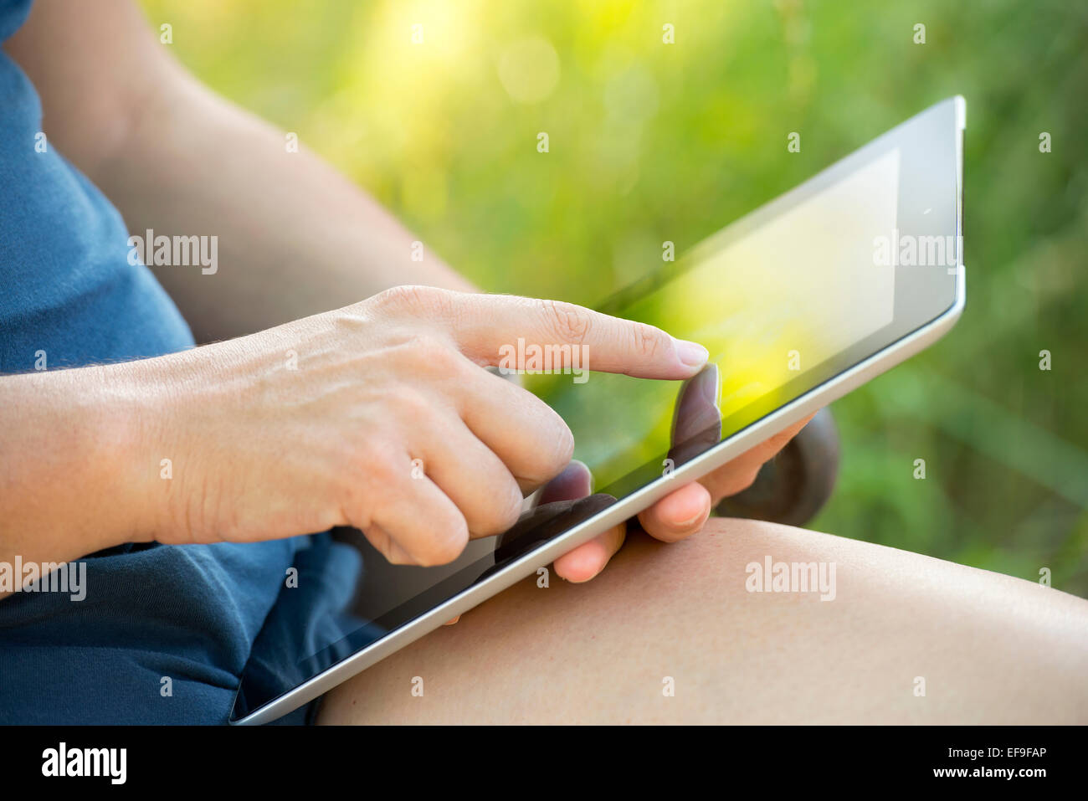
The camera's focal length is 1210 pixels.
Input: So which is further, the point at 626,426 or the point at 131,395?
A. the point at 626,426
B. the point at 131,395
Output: A
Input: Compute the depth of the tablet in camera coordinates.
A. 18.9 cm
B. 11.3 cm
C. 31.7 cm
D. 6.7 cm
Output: C
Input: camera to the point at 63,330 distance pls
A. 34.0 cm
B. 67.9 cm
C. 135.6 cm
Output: A
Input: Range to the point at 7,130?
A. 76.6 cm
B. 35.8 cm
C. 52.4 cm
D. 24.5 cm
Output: B
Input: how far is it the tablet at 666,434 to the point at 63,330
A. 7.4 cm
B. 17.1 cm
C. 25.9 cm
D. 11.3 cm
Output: B
